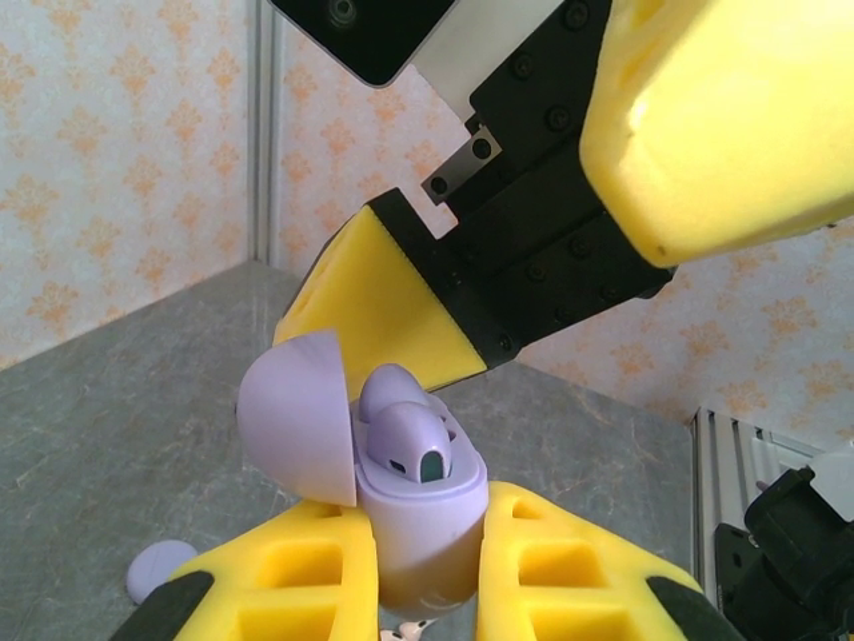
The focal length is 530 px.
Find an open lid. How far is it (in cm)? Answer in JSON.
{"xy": [295, 417], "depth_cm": 7.2}
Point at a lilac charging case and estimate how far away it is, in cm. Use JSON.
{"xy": [420, 513], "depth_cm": 7.2}
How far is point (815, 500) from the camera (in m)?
0.365
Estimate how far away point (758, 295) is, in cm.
62.2
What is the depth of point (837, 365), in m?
0.616
